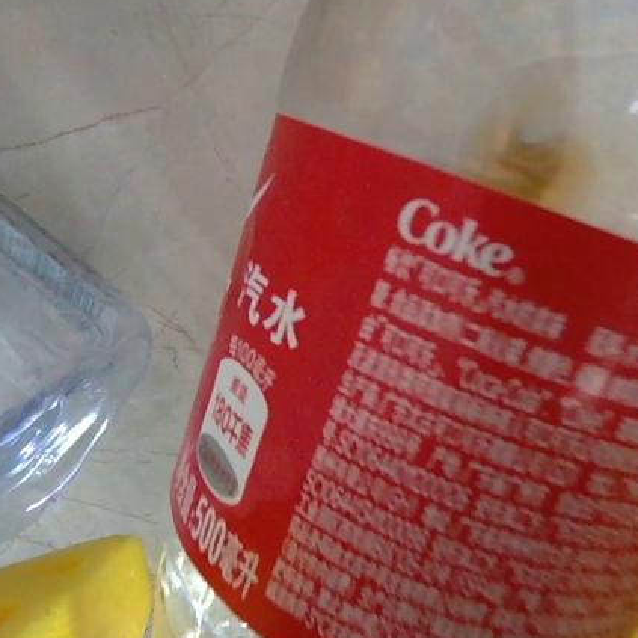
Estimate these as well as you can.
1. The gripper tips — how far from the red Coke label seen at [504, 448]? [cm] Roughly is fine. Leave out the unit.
5
